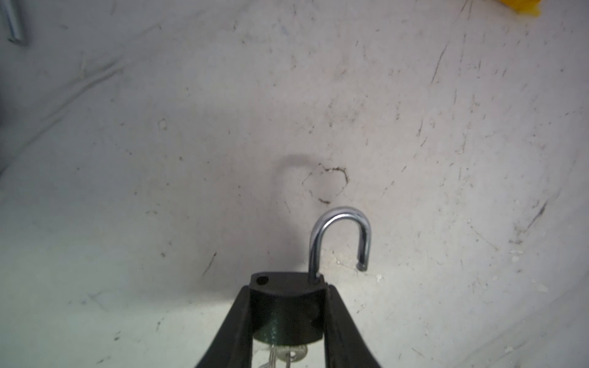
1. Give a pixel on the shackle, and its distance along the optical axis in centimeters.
315,245, 8.7 cm
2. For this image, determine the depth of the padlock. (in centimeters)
8.2 cm.
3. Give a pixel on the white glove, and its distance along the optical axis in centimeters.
No white glove in view, so I can't say.
